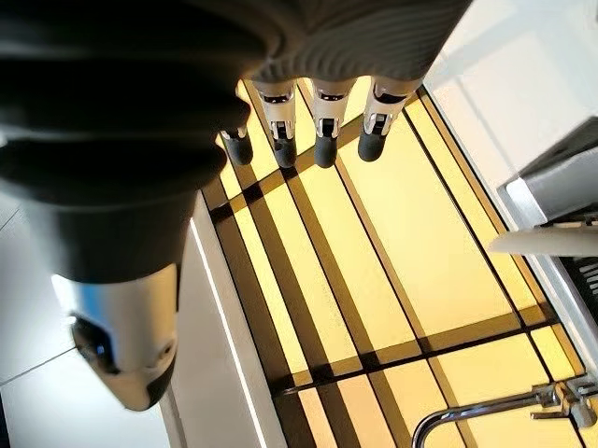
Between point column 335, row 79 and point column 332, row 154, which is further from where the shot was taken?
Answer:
point column 332, row 154
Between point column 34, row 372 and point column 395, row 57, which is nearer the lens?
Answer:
point column 395, row 57
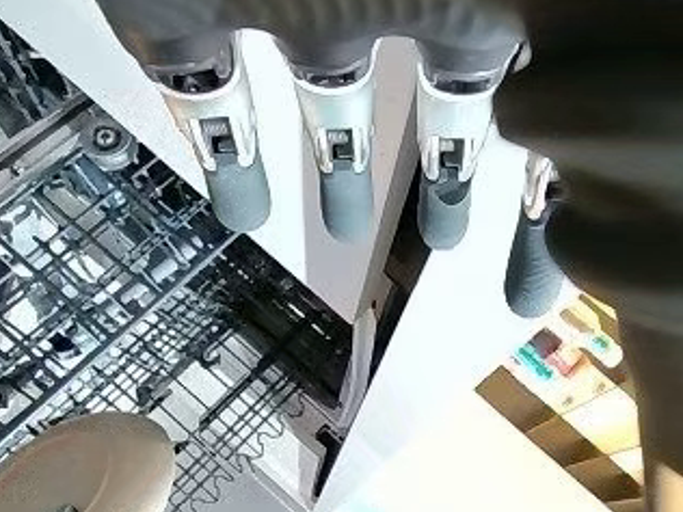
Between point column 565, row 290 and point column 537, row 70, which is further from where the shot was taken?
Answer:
point column 565, row 290
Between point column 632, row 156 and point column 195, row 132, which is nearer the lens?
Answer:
point column 632, row 156
